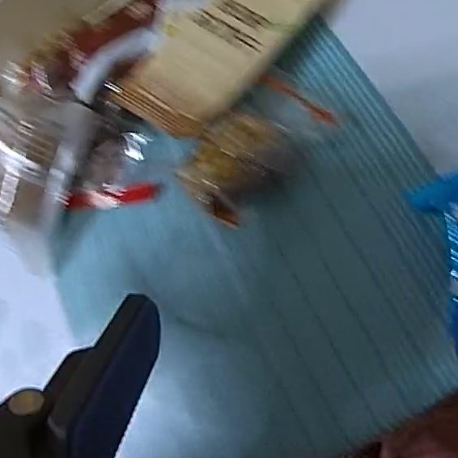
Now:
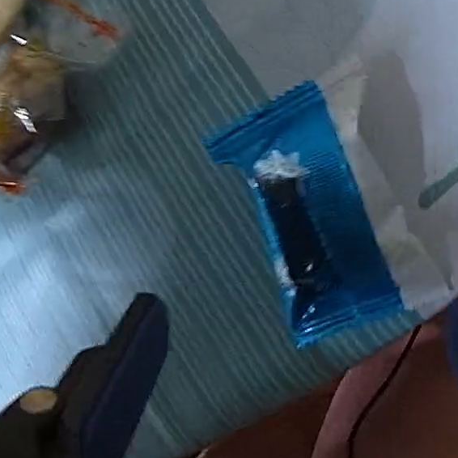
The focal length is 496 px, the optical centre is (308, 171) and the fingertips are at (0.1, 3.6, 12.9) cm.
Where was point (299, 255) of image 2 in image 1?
out of view
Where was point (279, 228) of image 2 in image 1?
out of view
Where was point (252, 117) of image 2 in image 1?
[435, 183]
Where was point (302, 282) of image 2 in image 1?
out of view
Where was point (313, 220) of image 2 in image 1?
out of view
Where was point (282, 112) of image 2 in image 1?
out of view
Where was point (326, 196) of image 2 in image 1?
out of view
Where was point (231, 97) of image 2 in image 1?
[410, 173]
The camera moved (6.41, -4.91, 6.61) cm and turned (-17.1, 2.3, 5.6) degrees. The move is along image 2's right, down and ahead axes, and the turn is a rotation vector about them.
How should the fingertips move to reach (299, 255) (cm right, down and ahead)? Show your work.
In image 1: out of view, so can't triangulate
Depth by eye ≈ 14.2 cm
Right of the camera = (x − centre x) × depth ÷ focal length = (299 − 308) × 14.2 ÷ 496 = -0.3 cm
Down from the camera = (y − centre y) × depth ÷ focal length = (255 − 171) × 14.2 ÷ 496 = 2.4 cm
From the fingertips = (right, down, depth) − fingertips = (-0.3, 2.4, 14.2) − (0.1, 3.6, 12.9) = (-0.4, -1.2, 1.3) cm
If I closed now, would that point be between the fingertips? no
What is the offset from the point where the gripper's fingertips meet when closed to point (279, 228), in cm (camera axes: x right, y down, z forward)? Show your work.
In image 1: out of view, so can't triangulate
Depth by eye ≈ 13.9 cm
Right of the camera = (x − centre x) × depth ÷ focal length = (279 − 308) × 13.9 ÷ 496 = -0.8 cm
Down from the camera = (y − centre y) × depth ÷ focal length = (228 − 171) × 13.9 ÷ 496 = 1.6 cm
From the fingertips = (right, down, depth) − fingertips = (-0.8, 1.6, 13.9) − (0.1, 3.6, 12.9) = (-0.9, -2.0, 1.0) cm
If I closed now, would that point be between the fingertips? maybe
